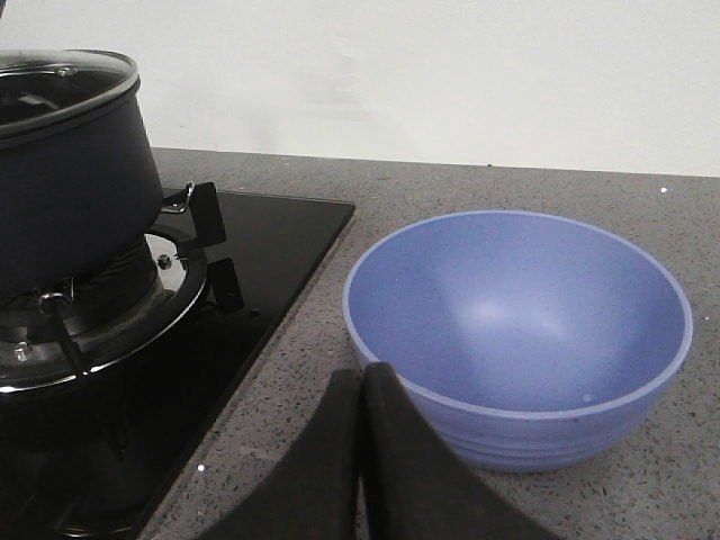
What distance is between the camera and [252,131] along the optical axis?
1.946ft

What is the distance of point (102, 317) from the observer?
34.0 centimetres

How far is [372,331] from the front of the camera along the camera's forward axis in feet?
0.98

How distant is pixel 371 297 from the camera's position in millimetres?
298

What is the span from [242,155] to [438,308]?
1.171 ft

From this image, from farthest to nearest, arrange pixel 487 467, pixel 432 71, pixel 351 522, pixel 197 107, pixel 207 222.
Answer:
pixel 197 107 > pixel 432 71 > pixel 207 222 > pixel 487 467 > pixel 351 522

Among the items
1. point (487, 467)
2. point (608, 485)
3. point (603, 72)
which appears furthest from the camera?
point (603, 72)

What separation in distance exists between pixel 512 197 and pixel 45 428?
0.38 metres

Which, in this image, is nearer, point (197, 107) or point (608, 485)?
point (608, 485)

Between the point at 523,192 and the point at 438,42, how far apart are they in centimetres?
15.4

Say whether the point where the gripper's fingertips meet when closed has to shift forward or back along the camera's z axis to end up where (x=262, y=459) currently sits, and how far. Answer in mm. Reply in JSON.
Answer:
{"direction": "forward", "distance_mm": 154}

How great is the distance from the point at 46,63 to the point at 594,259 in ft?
1.19

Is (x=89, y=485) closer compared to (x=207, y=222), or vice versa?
(x=89, y=485)

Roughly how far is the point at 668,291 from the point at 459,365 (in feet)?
0.36

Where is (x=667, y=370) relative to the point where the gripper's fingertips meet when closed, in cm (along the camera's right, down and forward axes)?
(10.9, 0.9, 8.4)

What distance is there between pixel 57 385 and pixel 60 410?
1.5 centimetres

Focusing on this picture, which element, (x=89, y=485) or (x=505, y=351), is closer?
(x=89, y=485)

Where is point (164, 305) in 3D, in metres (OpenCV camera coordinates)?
(-0.131, 0.031, 0.363)

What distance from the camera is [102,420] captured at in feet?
0.97

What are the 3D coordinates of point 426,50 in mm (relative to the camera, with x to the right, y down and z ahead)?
(56, -188, 499)

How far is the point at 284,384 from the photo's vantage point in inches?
12.30

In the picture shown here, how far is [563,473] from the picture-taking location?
252 millimetres

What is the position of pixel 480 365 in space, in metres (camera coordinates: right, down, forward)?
(0.063, 0.058, 0.299)

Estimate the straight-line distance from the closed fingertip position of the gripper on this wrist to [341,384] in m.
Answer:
0.02

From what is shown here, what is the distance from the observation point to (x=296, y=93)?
0.56 metres

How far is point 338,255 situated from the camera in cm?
42.1

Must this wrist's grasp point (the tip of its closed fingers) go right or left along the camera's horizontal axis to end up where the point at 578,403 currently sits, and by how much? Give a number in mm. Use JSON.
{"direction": "right", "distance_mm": 103}
